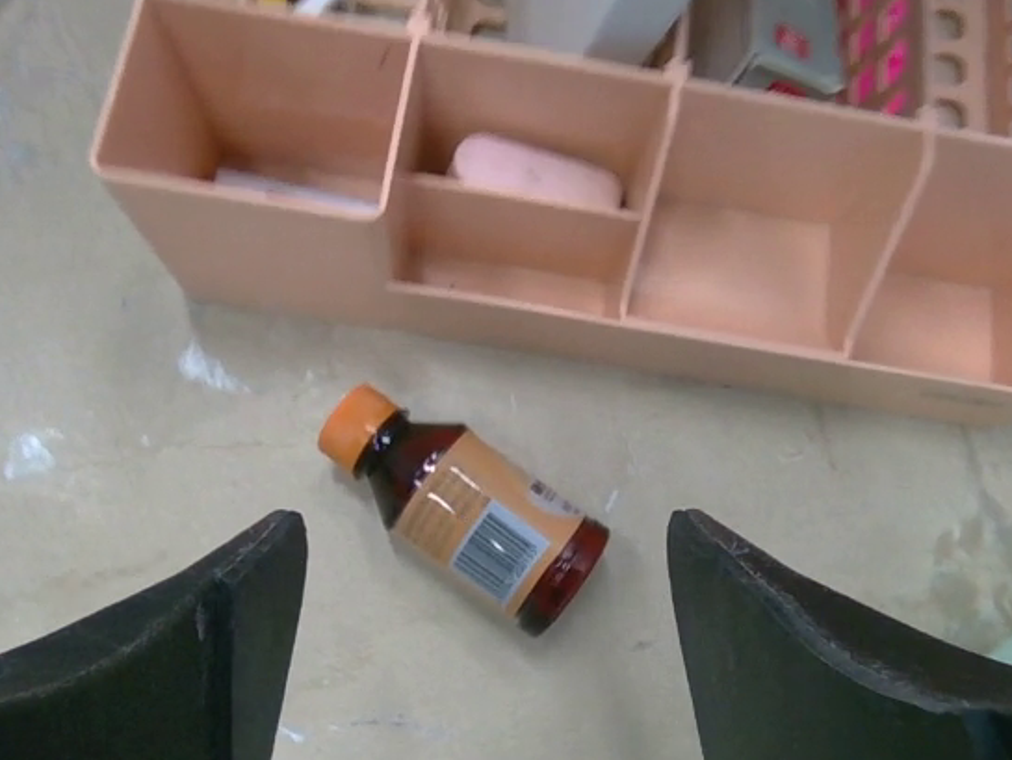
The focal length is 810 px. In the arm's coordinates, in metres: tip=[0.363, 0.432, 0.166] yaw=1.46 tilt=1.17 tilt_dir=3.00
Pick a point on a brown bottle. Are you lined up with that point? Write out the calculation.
Brown bottle: pixel (481, 517)
Spot straight below the gripper: (463, 587)
Offset right in the image ≈ 0.005 m
Offset up in the image ≈ 0.020 m
Image right, in the arm's axes = (cos(yaw), sin(yaw)) = (cos(1.46), sin(1.46)) = (0.111, 0.994)
Image up, in the arm's axes = (-sin(yaw), cos(yaw)) = (-0.994, 0.111)
Move = offset right * image right + offset up * image up = 0.005 * (0.111, 0.994) + 0.020 * (-0.994, 0.111) = (-0.019, 0.007) m
Target = tip + move = (0.363, 0.432) + (-0.019, 0.007) = (0.344, 0.439) m
Distance to move = sqrt((-0.019)^2 + 0.007^2) = 0.02025 m
Lined up (within 0.02 m)? 0.02025 >= 0.02, so no
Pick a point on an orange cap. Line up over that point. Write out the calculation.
Orange cap: pixel (366, 409)
Spot straight below the gripper: (463, 587)
Offset right in the image ≈ -0.032 m
Offset up in the image ≈ 0.057 m
Image right, in the arm's axes = (cos(yaw), sin(yaw)) = (cos(1.46), sin(1.46)) = (0.111, 0.994)
Image up, in the arm's axes = (-sin(yaw), cos(yaw)) = (-0.994, 0.111)
Move = offset right * image right + offset up * image up = -0.032 * (0.111, 0.994) + 0.057 * (-0.994, 0.111) = (-0.060, -0.025) m
Target = tip + move = (0.363, 0.432) + (-0.060, -0.025) = (0.303, 0.407) m
Distance to move = sqrt((-0.060)^2 + (-0.025)^2) = 0.065 m
Lined up before moving (within 0.02 m)? 0.065 >= 0.02, so no
